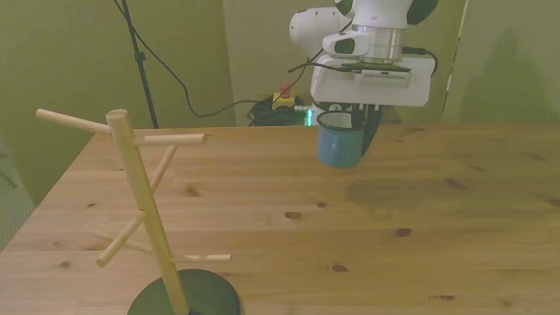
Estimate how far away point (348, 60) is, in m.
0.633
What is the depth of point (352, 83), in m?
0.657
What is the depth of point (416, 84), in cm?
66.1
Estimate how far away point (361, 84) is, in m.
0.658
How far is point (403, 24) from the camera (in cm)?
61.0
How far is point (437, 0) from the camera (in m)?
0.688
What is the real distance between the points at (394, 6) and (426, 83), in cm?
14.3
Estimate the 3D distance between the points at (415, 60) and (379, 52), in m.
0.075
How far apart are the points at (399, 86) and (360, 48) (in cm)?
10.0
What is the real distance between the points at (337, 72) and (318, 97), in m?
0.050
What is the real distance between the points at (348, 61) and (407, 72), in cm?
10.4
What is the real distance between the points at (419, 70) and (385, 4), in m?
0.127
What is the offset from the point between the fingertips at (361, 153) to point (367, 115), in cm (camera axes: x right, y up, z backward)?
0.2, 6.6, 3.8
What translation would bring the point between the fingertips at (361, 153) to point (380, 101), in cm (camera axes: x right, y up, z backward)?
2.1, 8.8, 5.3
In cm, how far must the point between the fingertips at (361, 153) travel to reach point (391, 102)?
10.8
